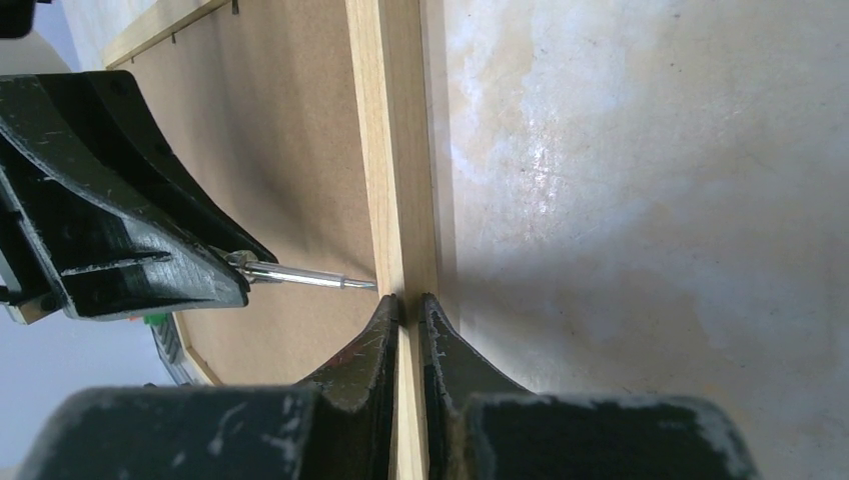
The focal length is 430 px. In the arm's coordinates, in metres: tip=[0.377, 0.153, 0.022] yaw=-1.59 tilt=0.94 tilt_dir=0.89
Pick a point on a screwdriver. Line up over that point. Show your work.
Screwdriver: at (310, 279)
Spot straight below the gripper: (432, 294)
Offset right in the picture ≈ -0.058 m
Offset up in the picture ≈ -0.009 m (as if seen from straight overhead; perspective puts the point's pixel above the landing spot)
Picture right, in the arm's axes = (cos(yaw), sin(yaw)) = (cos(-1.59), sin(-1.59)) = (-0.019, -1.000)
Picture up, in the arm's axes = (-sin(yaw), cos(yaw)) = (1.000, -0.019)
Move = offset right × picture right + offset up × picture up = -0.058 × (-0.019, -1.000) + (-0.009) × (1.000, -0.019) = (-0.008, 0.058) m
New position = tip + move = (0.377, 0.153) + (-0.008, 0.058) = (0.369, 0.211) m
Length of the move = √((-0.008)² + 0.058²) = 0.059 m
Lined up already (within 0.02 m)? 0.059 ≥ 0.02, so no
